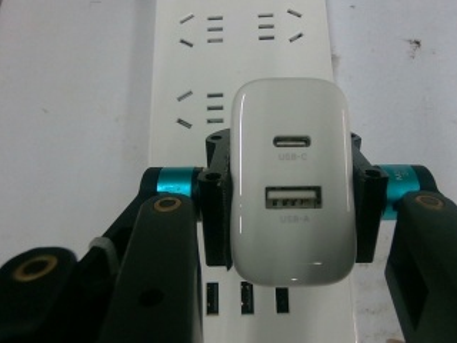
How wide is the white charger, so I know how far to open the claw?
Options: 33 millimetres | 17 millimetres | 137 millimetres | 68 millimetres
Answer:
33 millimetres
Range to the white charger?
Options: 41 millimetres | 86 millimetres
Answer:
86 millimetres
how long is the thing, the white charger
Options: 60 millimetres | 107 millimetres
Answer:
60 millimetres
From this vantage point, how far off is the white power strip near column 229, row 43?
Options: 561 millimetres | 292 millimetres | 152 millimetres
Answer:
152 millimetres
